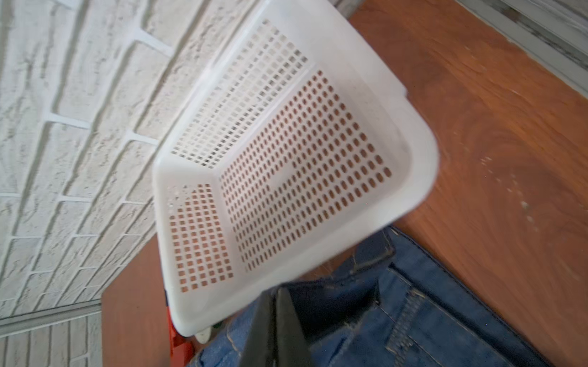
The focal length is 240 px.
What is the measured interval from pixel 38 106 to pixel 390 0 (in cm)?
43.1

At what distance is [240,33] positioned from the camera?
28.2 centimetres

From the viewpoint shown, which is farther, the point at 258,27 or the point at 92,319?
the point at 92,319

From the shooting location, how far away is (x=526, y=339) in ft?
0.662

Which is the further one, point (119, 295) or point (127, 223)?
point (119, 295)

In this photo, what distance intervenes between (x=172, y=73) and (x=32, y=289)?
70.5 cm

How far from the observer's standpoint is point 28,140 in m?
0.279

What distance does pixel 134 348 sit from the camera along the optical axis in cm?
59.0

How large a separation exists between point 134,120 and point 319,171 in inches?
10.65

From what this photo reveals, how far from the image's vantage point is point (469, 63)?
23.3 centimetres

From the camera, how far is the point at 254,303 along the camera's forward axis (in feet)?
0.435

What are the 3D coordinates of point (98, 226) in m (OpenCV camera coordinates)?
(-0.416, 0.086, 0.484)

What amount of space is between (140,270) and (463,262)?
0.692 meters

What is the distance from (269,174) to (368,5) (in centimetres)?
24.8

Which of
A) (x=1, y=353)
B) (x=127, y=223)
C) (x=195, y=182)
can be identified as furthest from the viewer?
(x=1, y=353)

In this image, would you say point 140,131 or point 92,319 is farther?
point 92,319

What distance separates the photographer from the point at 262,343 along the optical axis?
0.069 metres

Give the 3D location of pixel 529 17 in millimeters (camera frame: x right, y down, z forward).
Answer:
(236, -158, 251)

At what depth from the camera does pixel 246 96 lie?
0.343 meters

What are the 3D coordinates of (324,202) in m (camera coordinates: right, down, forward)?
(0.036, 0.021, 0.306)

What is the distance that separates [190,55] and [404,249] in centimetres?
32.0

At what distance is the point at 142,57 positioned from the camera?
0.855 ft

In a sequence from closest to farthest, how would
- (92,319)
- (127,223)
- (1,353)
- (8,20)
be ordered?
(8,20) < (127,223) < (1,353) < (92,319)
